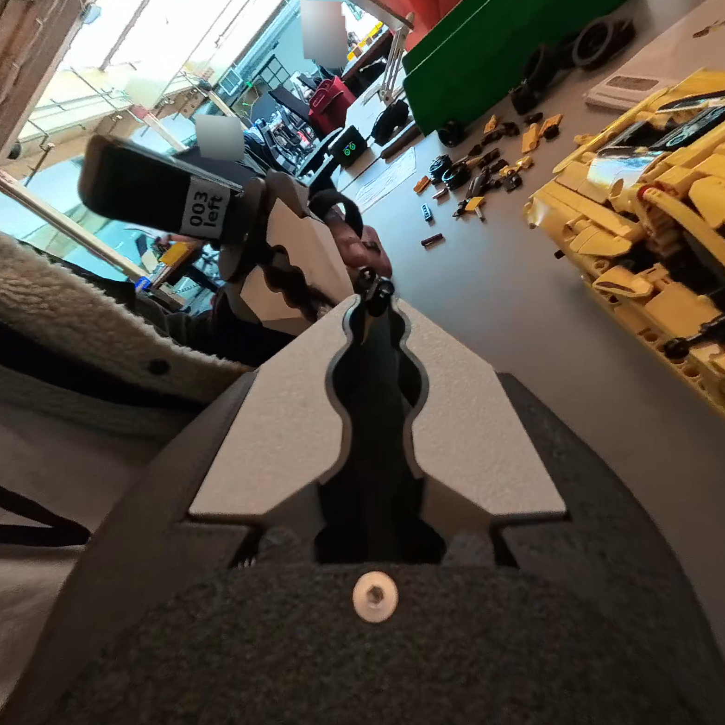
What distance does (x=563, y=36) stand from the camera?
41.7cm

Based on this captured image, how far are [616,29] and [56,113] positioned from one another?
6773mm

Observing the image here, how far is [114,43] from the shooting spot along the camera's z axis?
4.632 meters

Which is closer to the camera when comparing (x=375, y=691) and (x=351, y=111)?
(x=375, y=691)

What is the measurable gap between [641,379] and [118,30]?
674.4 cm

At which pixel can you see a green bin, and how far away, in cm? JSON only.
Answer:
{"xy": [515, 40], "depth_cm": 42.2}

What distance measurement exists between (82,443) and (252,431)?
0.866 ft

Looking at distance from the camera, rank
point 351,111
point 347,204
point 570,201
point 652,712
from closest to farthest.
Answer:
1. point 652,712
2. point 570,201
3. point 347,204
4. point 351,111

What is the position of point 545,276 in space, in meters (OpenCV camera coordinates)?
(0.125, -0.059, 0.241)

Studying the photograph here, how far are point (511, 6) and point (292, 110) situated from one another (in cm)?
298.2

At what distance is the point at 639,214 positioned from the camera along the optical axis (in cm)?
14.7

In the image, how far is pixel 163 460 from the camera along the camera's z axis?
0.252 ft

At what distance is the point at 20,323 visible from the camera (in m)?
0.242

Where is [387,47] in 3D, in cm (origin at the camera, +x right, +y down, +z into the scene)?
(18.2, -211.2, 234.9)

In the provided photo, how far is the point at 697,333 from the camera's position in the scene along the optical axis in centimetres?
11.7

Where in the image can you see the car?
(688, 232)

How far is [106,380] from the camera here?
283 millimetres

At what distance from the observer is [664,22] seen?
313 mm

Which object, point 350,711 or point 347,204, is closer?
point 350,711
